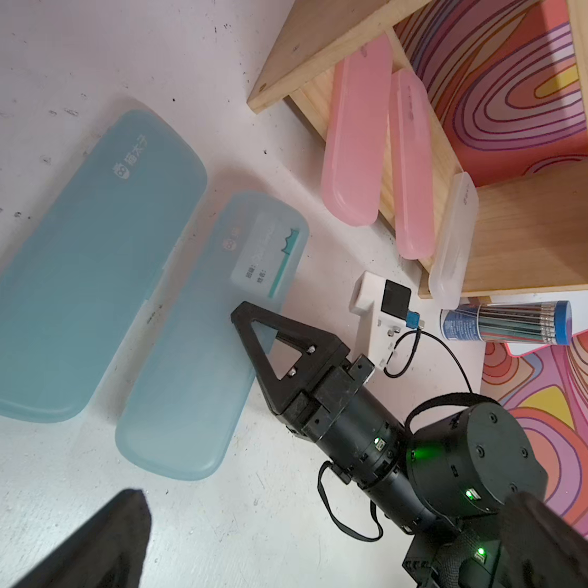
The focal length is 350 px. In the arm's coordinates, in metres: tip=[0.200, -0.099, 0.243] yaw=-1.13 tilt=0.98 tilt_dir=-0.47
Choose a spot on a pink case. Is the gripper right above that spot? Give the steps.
Pink case: pixel (355, 139)
Where the gripper would land: (91, 408)
Offset right in the picture ≈ 0.200 m
Offset up in the picture ≈ 0.227 m
Picture right, in the arm's axes = (cos(yaw), sin(yaw)) = (cos(-1.13), sin(-1.13)) = (0.427, -0.904)
Picture up, in the arm's axes = (-sin(yaw), cos(yaw)) = (0.904, 0.427)
Move = offset right × picture right + offset up × picture up = 0.200 × (0.427, -0.904) + 0.227 × (0.904, 0.427) = (0.291, -0.084) m
Goal = tip + move = (0.200, -0.099) + (0.291, -0.084) = (0.491, -0.183) m
Distance to move = √(0.291² + (-0.084)²) = 0.303 m
Lined up (within 0.02 m)? 0.303 ≥ 0.02, so no
